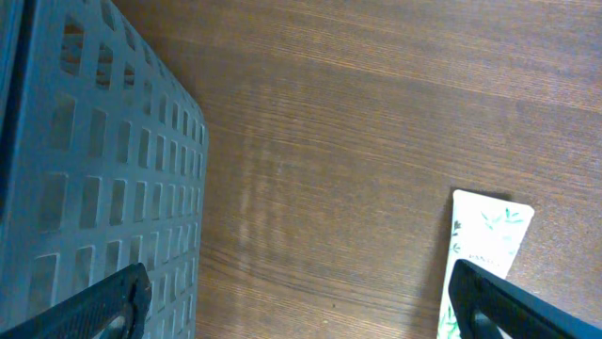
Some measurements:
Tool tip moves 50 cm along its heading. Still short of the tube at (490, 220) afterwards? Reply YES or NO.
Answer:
NO
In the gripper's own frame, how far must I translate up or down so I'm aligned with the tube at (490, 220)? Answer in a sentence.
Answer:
The gripper's vertical error to the tube at (490, 220), expressed in its own frame, is 12.2 cm down.
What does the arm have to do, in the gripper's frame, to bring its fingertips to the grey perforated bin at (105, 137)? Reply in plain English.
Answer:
Roughly 10.8 cm to the left, 1.5 cm up and 8.7 cm forward.
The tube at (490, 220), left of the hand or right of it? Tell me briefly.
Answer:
Right, as far as I can tell.
